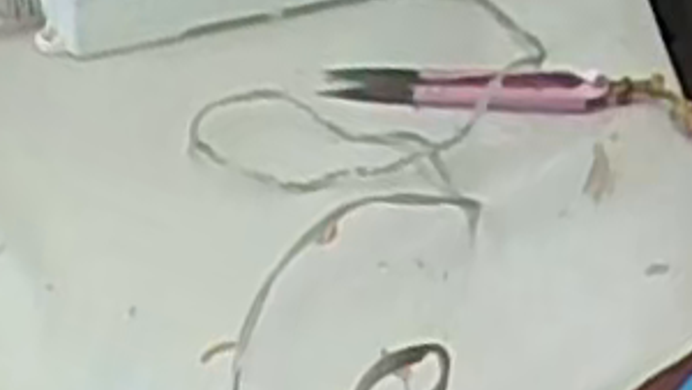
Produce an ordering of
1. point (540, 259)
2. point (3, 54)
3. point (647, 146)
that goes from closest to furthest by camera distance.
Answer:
point (540, 259) → point (647, 146) → point (3, 54)

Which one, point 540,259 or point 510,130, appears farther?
point 510,130

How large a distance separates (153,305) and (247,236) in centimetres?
4.8

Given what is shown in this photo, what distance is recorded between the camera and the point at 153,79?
1.748 ft

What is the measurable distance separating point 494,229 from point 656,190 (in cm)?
6.2

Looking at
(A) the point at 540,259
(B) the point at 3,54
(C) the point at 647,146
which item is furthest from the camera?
(B) the point at 3,54

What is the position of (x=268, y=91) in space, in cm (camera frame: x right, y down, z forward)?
(-2.8, -3.8, 52.2)

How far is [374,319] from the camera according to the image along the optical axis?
40.9cm

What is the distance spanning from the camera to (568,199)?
0.469 m

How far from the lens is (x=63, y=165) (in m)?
0.489

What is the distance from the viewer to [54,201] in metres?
0.470

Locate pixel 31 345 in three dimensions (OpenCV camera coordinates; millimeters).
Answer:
(-91, 44, 410)

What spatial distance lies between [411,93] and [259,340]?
176 millimetres

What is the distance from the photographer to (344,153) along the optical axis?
498mm

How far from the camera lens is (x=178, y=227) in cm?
46.6

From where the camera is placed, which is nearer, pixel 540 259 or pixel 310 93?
pixel 540 259

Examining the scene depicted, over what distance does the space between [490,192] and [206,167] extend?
0.324 ft

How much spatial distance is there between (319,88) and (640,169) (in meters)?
0.125

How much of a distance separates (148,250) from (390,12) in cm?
18.9

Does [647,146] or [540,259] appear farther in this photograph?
[647,146]

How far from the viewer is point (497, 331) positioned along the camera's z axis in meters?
0.419

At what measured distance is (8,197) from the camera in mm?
470

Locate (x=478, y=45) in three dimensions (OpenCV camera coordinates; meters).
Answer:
(0.053, -0.060, 0.581)
